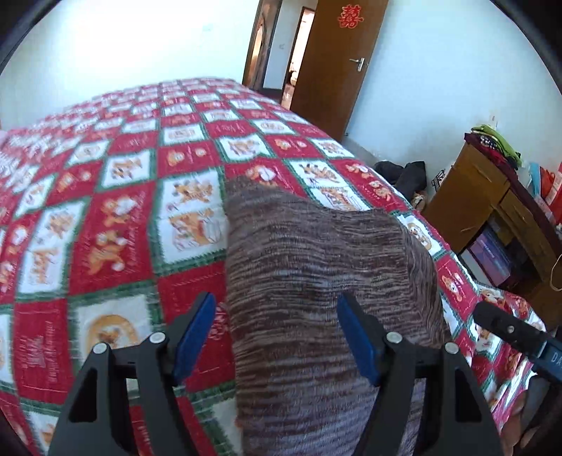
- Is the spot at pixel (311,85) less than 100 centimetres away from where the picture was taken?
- no
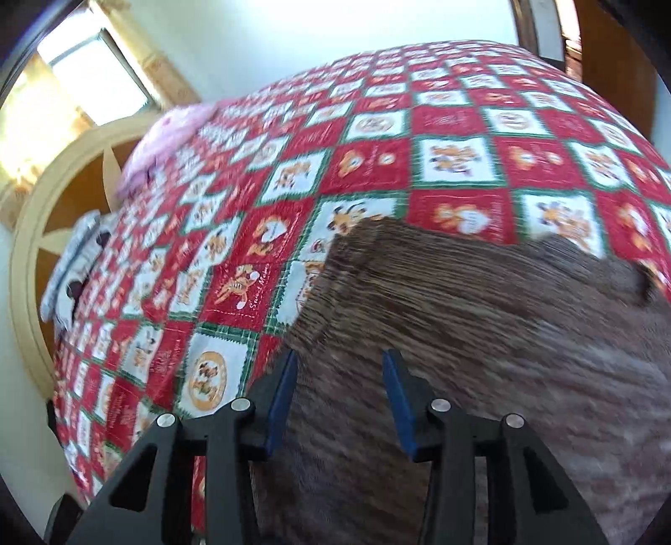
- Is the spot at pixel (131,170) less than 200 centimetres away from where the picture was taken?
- yes
